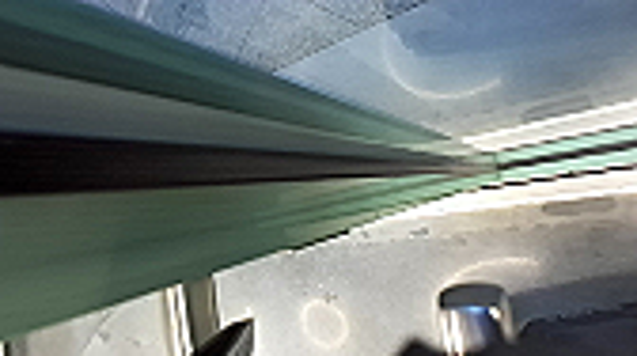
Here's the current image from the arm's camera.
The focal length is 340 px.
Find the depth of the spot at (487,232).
Around 1.024 meters.
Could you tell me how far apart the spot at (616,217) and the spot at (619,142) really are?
Around 0.317 meters.
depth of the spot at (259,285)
Around 1.529 meters.
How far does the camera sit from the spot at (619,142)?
Around 0.657 meters.
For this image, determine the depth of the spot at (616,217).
Around 0.862 meters.
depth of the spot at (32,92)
Around 0.108 meters.
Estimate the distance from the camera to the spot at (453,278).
Around 1.082 meters.
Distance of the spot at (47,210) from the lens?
Around 0.110 meters.
